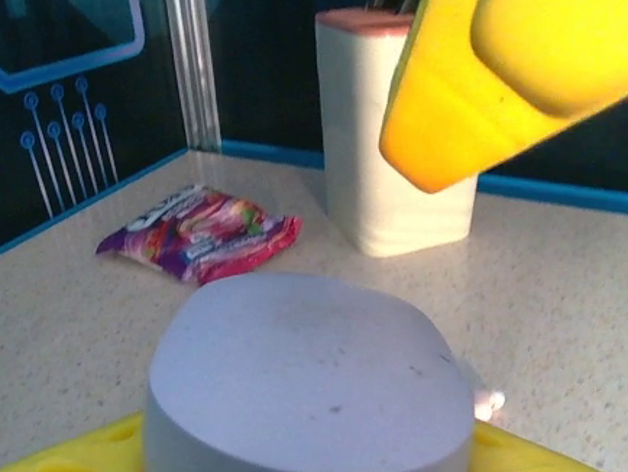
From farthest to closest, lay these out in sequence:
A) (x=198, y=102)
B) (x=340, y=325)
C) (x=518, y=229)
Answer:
(x=198, y=102) → (x=518, y=229) → (x=340, y=325)

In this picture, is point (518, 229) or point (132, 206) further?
point (132, 206)

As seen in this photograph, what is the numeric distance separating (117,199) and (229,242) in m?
0.240

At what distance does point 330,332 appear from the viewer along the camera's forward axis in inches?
2.75

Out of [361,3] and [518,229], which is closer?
[518,229]

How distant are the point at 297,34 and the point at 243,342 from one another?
726 millimetres

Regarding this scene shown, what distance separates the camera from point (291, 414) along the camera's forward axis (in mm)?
55

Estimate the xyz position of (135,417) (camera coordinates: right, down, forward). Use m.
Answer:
(-0.026, 0.026, 0.079)

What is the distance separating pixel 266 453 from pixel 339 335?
0.070 ft

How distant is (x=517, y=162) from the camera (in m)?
0.683

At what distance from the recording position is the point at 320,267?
51.6 centimetres

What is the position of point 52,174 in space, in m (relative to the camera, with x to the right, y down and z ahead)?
(-0.307, -0.072, 0.648)

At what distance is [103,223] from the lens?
0.615m

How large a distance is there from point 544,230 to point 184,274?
1.141 feet

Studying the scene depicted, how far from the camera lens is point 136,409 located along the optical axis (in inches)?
14.51

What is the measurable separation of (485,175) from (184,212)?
377 millimetres

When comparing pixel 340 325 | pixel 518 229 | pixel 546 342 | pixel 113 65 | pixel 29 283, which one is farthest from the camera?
pixel 113 65

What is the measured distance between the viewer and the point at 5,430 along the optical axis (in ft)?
1.163

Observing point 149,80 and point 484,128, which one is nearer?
point 484,128

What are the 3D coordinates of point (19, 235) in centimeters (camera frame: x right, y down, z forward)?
(-33.3, -0.1, 62.2)

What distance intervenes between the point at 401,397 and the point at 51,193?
674 mm

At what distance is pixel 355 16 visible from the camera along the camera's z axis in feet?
1.612

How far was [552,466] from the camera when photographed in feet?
0.226
